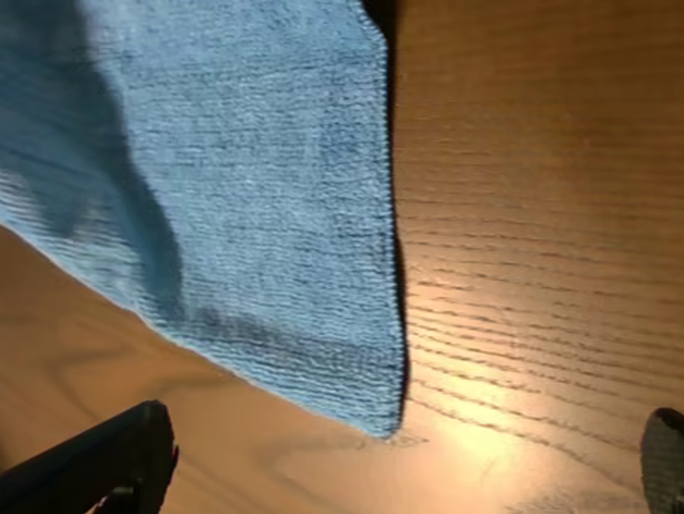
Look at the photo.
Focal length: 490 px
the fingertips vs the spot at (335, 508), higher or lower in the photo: higher
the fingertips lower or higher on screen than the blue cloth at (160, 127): lower
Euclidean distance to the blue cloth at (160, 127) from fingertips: 20.6 cm
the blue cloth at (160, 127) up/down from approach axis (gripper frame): 3.6 cm up
